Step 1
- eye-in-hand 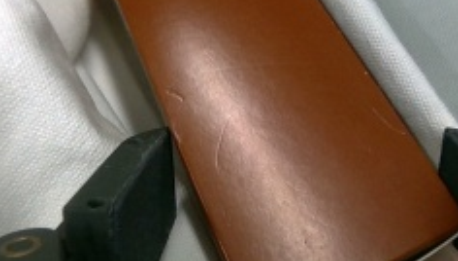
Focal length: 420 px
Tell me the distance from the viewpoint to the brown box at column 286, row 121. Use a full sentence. The photo places the brown box at column 286, row 121 at a depth of 9.0cm.
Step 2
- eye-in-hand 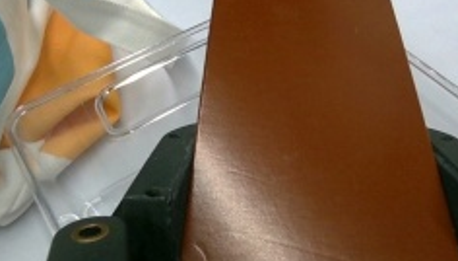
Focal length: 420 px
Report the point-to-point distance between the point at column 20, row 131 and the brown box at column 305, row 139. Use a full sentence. A straight line from the point at column 20, row 131 to the brown box at column 305, row 139 would be 18.4cm long.
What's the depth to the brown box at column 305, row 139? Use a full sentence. Seen from the camera, the brown box at column 305, row 139 lies at a depth of 8.8cm.
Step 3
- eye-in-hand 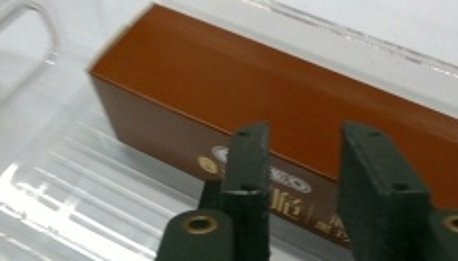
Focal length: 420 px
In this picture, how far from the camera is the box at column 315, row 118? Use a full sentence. The range from the camera to the box at column 315, row 118 is 15.8cm.
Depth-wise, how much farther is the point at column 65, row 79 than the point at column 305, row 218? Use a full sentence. The extra depth of the point at column 65, row 79 over the point at column 305, row 218 is 6.4cm.
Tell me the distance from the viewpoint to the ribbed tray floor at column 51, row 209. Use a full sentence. The distance from the camera to the ribbed tray floor at column 51, row 209 comes out to 20.2cm.
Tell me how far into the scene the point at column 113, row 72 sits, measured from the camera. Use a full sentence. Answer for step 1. The depth at the point at column 113, row 72 is 16.3cm.
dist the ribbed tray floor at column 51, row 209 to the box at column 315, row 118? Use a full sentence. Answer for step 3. From the ribbed tray floor at column 51, row 209 to the box at column 315, row 118 it is 12.9cm.
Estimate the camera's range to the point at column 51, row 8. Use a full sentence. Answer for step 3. The range from the camera to the point at column 51, row 8 is 19.4cm.
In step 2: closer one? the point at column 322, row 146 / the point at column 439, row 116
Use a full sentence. Out of the point at column 322, row 146 and the point at column 439, row 116, closest to the camera is the point at column 322, row 146.
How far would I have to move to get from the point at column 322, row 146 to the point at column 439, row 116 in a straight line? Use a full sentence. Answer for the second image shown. The direct distance between the point at column 322, row 146 and the point at column 439, row 116 works out to 19.4cm.
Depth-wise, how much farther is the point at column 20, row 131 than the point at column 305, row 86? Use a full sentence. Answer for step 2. The point at column 20, row 131 sits deeper in the scene than the point at column 305, row 86, by 12.9cm.
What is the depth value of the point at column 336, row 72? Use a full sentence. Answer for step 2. The point at column 336, row 72 lies at roughly 10.0cm from the camera.
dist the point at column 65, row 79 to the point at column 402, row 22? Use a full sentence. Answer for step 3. The point at column 402, row 22 lies at a distance from the point at column 65, row 79 of about 21.2cm.
